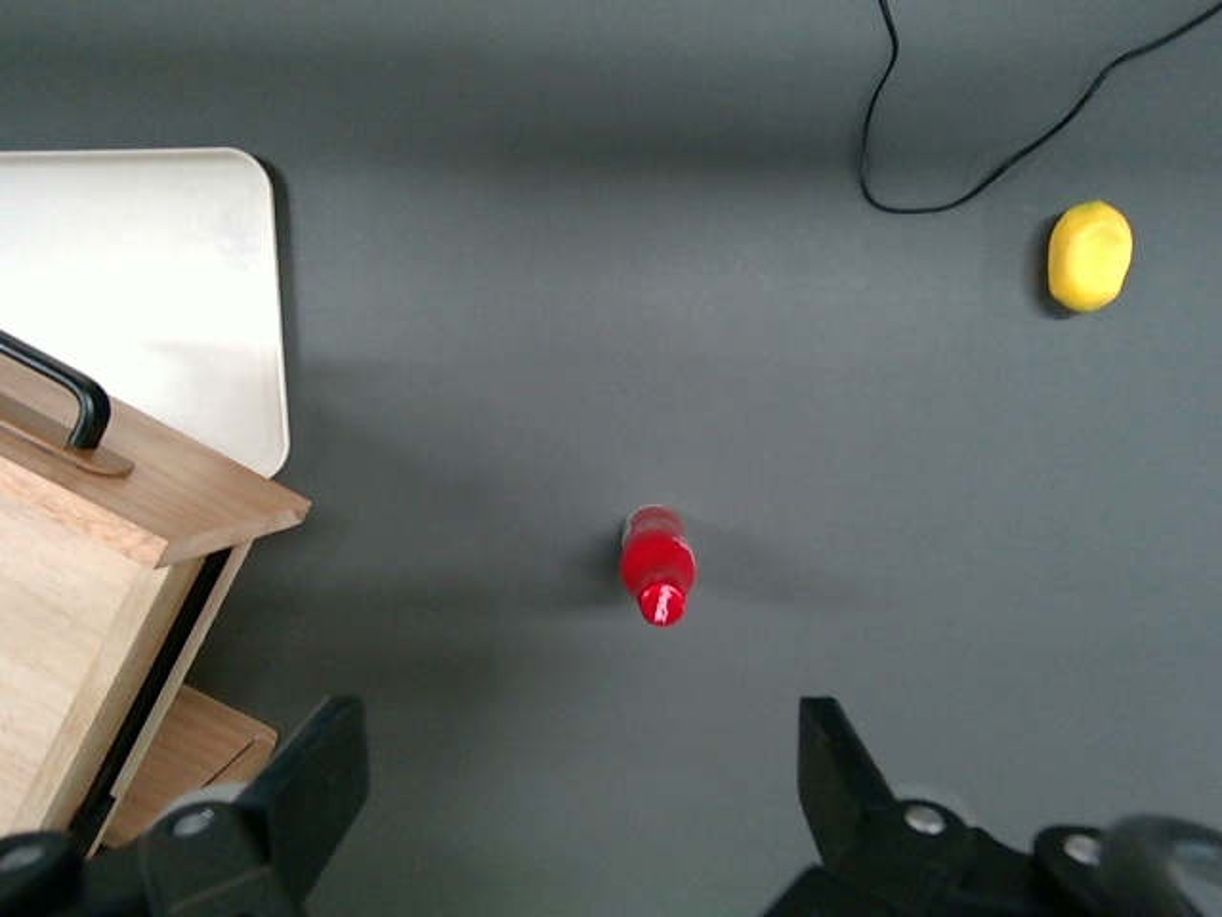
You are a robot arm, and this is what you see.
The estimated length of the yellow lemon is 3.2 in.
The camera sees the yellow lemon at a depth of 21.7 in.
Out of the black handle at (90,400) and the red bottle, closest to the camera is the black handle.
